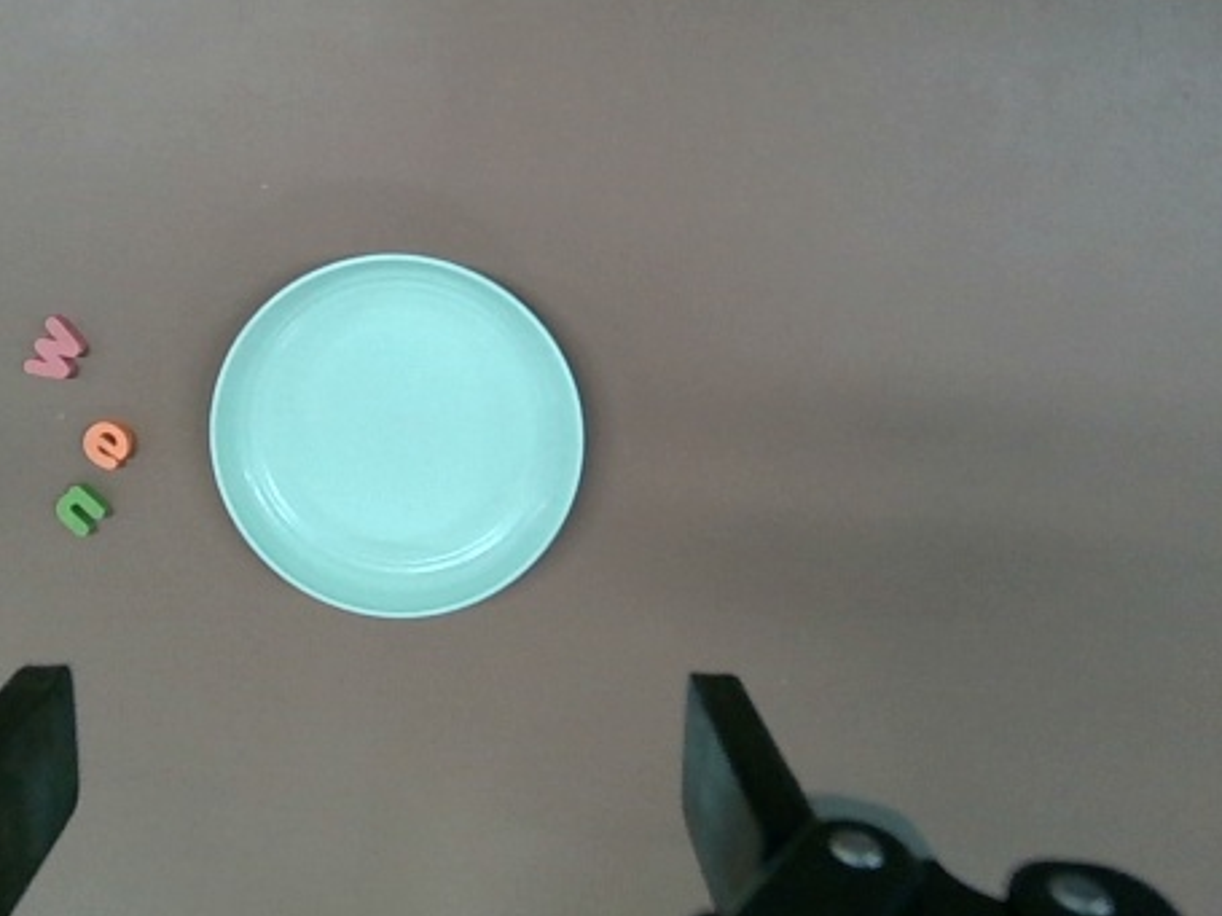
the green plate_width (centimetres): 20
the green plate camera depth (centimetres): 57
